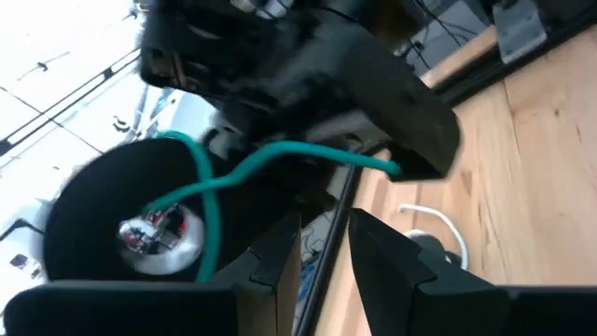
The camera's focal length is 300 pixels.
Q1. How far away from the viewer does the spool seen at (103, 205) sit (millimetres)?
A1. 91 millimetres

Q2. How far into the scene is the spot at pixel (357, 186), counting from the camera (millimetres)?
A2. 562 millimetres

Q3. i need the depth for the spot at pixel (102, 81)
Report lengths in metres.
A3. 3.138 metres

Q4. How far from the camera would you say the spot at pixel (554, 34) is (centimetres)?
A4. 35.4 centimetres

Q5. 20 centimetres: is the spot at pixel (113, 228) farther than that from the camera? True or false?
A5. false

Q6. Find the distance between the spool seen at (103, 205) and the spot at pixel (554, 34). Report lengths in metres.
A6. 0.478 metres

